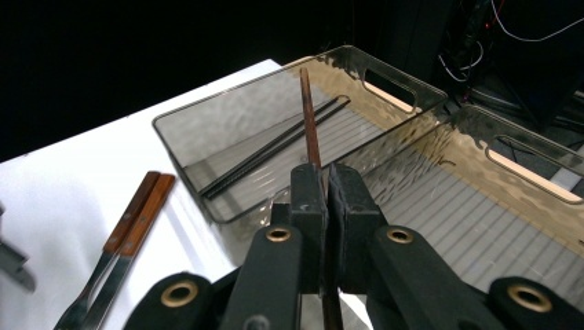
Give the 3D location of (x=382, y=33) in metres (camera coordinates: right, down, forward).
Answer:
(0.384, -0.560, 1.268)

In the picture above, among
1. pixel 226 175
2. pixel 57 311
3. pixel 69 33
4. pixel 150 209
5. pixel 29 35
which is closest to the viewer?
pixel 57 311

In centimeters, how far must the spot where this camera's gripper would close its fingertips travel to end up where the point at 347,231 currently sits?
4.0

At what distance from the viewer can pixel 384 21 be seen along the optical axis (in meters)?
1.229

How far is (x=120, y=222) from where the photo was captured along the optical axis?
0.291 meters

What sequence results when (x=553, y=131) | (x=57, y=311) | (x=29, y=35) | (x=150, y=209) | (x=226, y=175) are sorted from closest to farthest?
(x=57, y=311) < (x=150, y=209) < (x=226, y=175) < (x=29, y=35) < (x=553, y=131)

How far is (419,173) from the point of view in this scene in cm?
31.8

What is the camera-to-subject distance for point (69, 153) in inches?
14.77

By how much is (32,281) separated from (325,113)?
1.099 feet

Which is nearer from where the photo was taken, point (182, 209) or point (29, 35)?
point (182, 209)

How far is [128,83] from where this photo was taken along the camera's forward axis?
638 millimetres

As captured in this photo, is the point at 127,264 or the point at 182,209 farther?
the point at 182,209

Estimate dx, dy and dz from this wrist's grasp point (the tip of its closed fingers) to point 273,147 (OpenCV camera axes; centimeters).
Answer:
(-3.1, -2.7, 25.0)

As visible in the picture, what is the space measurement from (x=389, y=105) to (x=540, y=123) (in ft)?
3.991

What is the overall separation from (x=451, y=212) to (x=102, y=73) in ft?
2.145

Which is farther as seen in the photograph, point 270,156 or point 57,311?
point 270,156

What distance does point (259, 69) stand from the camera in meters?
0.494

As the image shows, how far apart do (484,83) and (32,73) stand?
171.6cm

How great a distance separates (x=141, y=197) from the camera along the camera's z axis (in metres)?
0.310

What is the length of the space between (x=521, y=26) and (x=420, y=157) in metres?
1.344

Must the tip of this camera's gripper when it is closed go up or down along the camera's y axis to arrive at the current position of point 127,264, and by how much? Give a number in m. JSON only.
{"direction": "down", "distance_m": 0.083}

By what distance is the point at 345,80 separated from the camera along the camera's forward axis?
0.418 m

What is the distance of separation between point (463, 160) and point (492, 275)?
0.406 feet

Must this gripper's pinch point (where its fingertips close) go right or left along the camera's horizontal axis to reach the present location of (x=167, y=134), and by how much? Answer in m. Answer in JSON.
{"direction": "left", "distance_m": 0.138}

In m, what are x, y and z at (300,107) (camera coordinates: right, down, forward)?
(0.012, -0.077, 0.404)

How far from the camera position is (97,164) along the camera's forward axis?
0.360m

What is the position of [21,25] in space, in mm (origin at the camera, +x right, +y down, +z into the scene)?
(-443, -229, 489)
